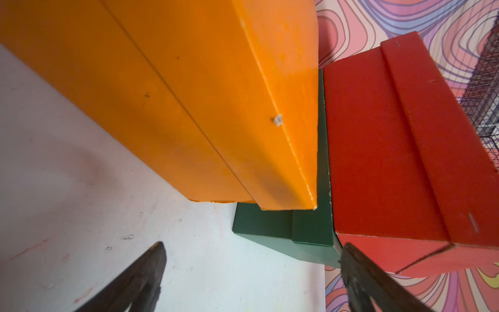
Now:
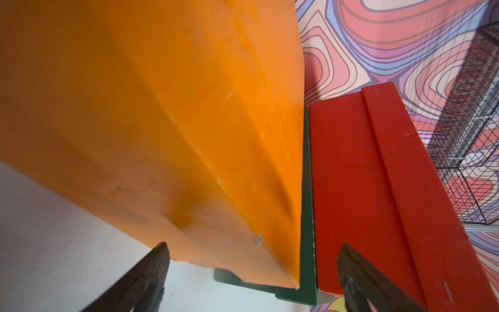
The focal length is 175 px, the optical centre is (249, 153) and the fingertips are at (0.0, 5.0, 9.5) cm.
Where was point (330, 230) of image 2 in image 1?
[347, 180]
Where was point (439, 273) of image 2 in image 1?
[464, 207]
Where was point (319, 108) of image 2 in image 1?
[334, 69]
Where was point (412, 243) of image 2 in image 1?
[435, 182]
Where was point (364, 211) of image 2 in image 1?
[382, 159]
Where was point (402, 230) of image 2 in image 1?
[424, 172]
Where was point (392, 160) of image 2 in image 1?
[414, 107]
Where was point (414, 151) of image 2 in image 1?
[439, 96]
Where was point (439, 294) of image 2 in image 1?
[463, 225]
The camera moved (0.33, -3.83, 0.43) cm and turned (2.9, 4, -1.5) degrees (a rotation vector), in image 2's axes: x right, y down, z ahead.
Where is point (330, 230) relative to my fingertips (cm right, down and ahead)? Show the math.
In image 1: (347, 180)
Lens distortion: small, but non-square pixels can throw off triangulation
Depth by eye ≈ 18.5 cm
Right of the camera ≈ 8.6 cm
Down from the camera ≈ 7.6 cm
Offset = (right, down, depth) − fingertips = (8.6, 7.6, 18.5) − (0.0, 5.0, 9.5) = (8.6, 2.6, 9.0) cm
Between the fingers? no
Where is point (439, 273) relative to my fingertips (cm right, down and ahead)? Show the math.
In image 1: (464, 207)
Lens distortion: small
Without the rotation = (464, 207) rotated by (-2.9, -4, 1.5) degrees = (437, 217)
Shift in y = 217 − 273 = -56 px
Pixels from centre = 217 − 153 = 64 px
Depth = (focal length × move down − pixels from centre × move ahead) ÷ shift = (175 × (-3.83) − 64 × 0.43) ÷ (-56) = (-670.25 − 27.52) ÷ (-56) = -697.77 ÷ (-56) = 12.5 cm
Right of the camera ≈ 13.6 cm
Down from the camera ≈ 8.0 cm
Offset = (right, down, depth) − fingertips = (13.6, 8.0, 12.5) − (0.0, 5.0, 9.5) = (13.6, 3.0, 3.0) cm
Between the fingers? no
